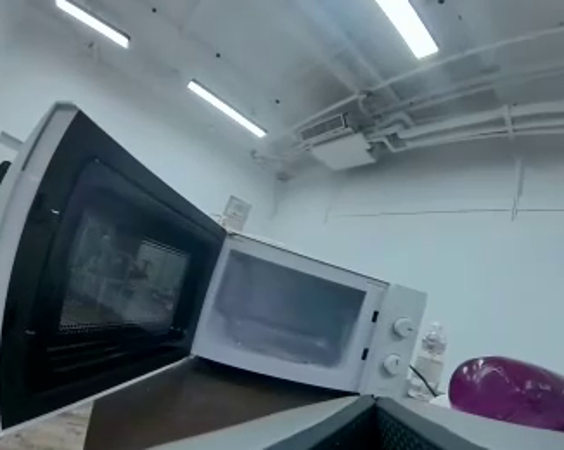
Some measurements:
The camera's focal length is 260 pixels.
lens-to-point x=277, y=37 distance: 2.9 metres
range to point x=547, y=210: 1.4 metres
lens-to-point x=403, y=201 distance: 2.8 metres
range point x=277, y=37 to point x=403, y=201: 2.4 metres
